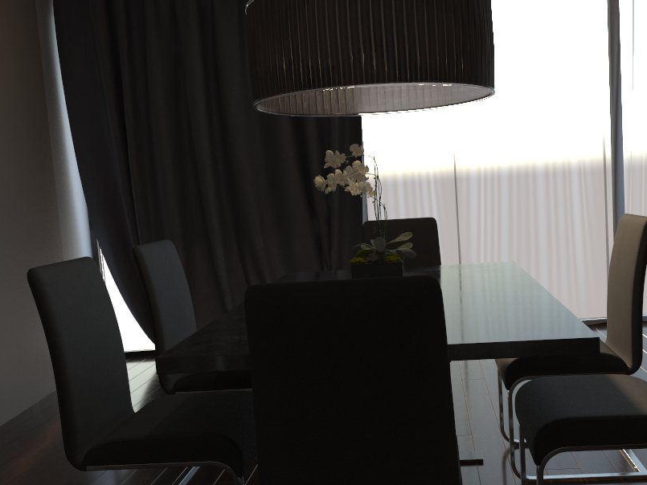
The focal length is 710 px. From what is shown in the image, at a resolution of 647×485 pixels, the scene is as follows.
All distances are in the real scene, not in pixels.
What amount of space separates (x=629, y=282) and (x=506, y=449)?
2.96ft

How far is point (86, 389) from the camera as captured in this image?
2.11 meters

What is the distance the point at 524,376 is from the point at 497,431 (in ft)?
2.28

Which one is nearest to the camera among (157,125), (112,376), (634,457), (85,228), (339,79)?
(339,79)

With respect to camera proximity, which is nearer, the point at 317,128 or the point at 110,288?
the point at 317,128

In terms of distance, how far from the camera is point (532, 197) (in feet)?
16.5

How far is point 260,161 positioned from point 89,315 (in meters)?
2.88

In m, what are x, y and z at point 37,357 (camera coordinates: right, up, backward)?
(-1.67, -0.68, -4.33)

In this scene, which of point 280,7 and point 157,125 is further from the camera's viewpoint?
point 157,125

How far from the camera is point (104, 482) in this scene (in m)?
2.96

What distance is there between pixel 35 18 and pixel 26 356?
2093 millimetres

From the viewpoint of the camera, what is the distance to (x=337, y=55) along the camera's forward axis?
1982 millimetres

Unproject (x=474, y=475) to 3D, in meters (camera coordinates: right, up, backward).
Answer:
(0.58, -0.90, -2.67)

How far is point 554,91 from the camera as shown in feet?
16.3

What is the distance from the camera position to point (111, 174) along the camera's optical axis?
5.08 meters

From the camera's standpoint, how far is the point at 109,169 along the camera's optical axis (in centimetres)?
508

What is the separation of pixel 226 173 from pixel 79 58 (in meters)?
1.23

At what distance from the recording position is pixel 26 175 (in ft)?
14.4

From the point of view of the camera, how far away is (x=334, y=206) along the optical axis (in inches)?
193

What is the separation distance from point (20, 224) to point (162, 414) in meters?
2.50

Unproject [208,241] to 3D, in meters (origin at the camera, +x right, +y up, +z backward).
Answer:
(-0.78, 0.01, -4.94)

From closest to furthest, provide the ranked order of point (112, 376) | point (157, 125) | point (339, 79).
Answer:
1. point (339, 79)
2. point (112, 376)
3. point (157, 125)

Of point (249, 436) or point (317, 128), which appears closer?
point (249, 436)
